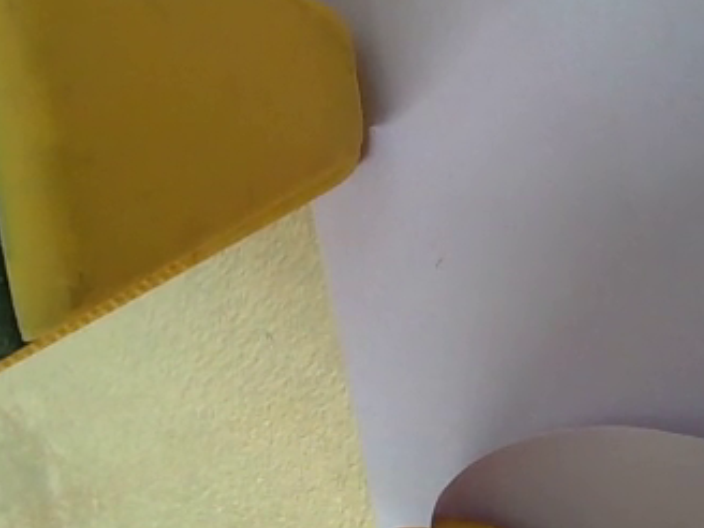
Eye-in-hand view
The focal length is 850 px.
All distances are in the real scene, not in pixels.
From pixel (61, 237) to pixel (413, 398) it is 1.9in.
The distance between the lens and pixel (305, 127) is 3.2in.
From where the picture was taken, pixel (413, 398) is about 3.9in away.
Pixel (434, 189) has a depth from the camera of 3.5in.
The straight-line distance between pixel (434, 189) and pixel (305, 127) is 0.6in.
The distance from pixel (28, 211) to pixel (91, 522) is 5.5in.
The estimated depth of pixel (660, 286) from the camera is 2.8in.
